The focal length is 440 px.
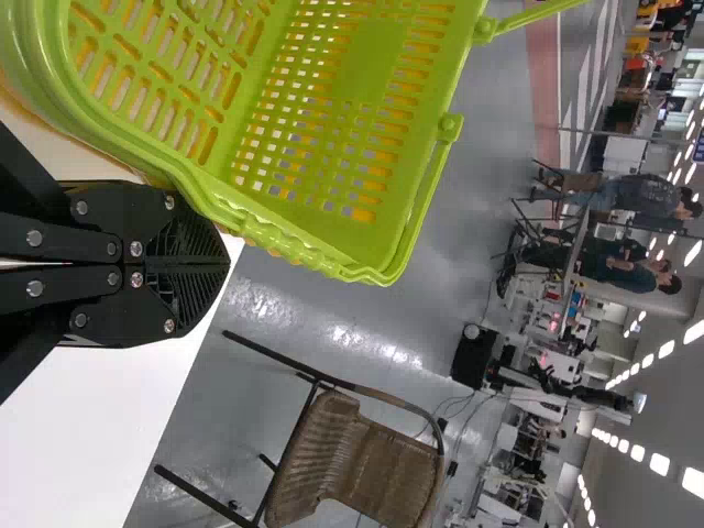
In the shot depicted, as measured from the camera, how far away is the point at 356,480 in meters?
1.574

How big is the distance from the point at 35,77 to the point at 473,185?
350.1 centimetres

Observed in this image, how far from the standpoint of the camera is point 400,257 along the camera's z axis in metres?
0.320

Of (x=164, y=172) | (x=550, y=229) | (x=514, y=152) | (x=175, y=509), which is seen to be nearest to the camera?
(x=164, y=172)

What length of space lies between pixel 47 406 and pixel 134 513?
50.09 inches

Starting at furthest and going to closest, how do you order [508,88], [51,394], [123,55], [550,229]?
[550,229]
[508,88]
[51,394]
[123,55]

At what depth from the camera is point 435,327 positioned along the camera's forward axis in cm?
346.5

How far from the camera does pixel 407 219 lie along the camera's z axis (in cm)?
32.5

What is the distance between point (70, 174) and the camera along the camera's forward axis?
320 mm

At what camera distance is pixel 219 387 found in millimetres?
1535

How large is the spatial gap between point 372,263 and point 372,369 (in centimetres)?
241.0

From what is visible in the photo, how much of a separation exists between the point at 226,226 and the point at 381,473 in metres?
1.619

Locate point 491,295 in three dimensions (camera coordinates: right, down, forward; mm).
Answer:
(1516, 384, 4898)

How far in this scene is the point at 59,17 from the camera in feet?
0.373

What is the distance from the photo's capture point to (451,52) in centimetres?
33.6

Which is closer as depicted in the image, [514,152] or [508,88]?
[508,88]

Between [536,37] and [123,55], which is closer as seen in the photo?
[123,55]

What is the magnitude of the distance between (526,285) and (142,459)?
6472 millimetres

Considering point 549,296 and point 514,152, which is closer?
point 514,152

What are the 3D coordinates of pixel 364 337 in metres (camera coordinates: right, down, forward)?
(0.044, 0.425, 2.435)

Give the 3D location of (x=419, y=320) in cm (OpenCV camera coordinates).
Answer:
(45.1, 42.7, 312.5)

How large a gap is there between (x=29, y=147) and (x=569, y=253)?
5.101 meters

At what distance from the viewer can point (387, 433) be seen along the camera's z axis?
1615mm
